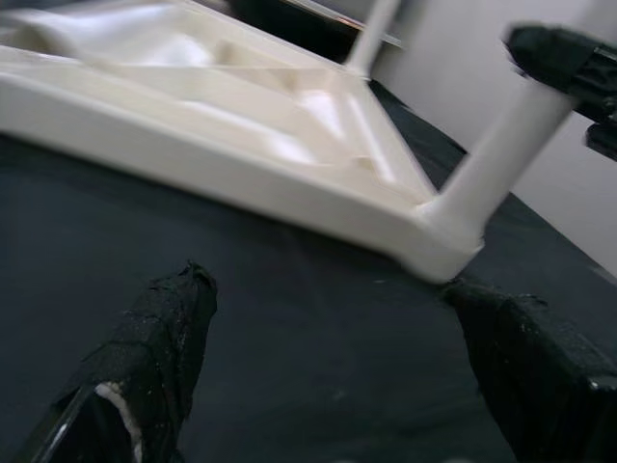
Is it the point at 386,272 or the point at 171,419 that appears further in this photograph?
the point at 386,272

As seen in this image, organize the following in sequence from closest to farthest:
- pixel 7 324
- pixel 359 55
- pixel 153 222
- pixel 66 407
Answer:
pixel 66 407
pixel 7 324
pixel 153 222
pixel 359 55

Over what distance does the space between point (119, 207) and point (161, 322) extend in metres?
0.166

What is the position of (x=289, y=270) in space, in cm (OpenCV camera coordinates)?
(-1.3, 2.1, 23.1)

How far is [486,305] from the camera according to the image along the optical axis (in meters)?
0.086

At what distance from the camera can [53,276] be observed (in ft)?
0.546

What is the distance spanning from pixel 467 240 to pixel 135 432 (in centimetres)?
23.8

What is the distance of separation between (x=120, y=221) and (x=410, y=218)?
0.574 feet

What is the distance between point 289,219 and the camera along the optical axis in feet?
0.836

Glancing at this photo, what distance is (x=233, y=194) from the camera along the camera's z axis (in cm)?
24.3

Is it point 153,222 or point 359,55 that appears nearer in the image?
point 153,222

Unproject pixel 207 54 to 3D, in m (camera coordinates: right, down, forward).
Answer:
(-0.123, -0.216, 0.463)

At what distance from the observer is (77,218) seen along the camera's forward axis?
0.643ft

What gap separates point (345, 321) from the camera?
217 millimetres

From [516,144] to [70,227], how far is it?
0.245 m

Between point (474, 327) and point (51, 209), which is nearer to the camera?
point (474, 327)

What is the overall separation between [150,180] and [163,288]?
17.9cm

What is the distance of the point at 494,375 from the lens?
0.271 ft

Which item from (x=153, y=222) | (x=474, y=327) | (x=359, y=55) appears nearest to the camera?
(x=474, y=327)

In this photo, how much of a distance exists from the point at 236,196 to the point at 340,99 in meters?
0.283

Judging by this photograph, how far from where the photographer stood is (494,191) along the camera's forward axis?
24.4 centimetres

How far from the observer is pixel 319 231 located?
0.266 m

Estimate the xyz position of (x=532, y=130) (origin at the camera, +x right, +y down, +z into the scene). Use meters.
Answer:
(0.126, -0.060, 0.222)
